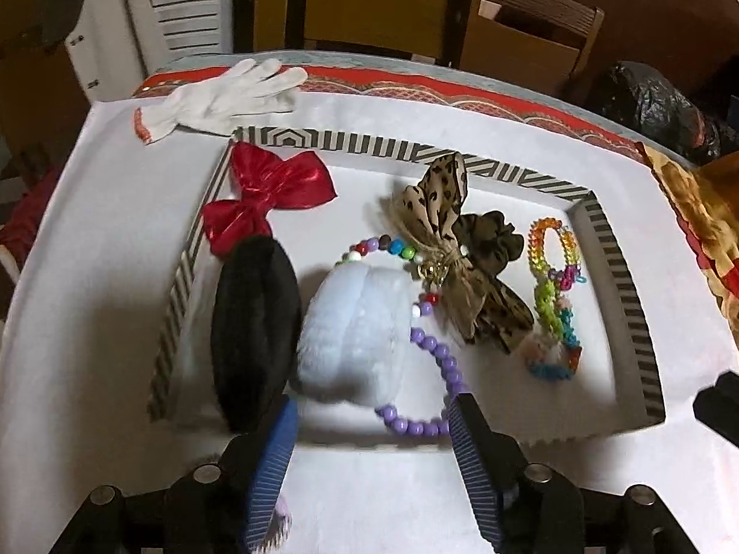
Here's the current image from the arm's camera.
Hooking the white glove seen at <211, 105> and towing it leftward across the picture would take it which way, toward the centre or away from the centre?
Away from the centre
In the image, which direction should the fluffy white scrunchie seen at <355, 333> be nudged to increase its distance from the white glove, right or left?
Right
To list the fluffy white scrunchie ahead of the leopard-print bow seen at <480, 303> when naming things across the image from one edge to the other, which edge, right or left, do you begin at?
Left
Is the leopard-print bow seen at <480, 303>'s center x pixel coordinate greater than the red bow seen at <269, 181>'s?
Yes
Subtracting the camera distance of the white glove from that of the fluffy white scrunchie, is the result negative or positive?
Negative
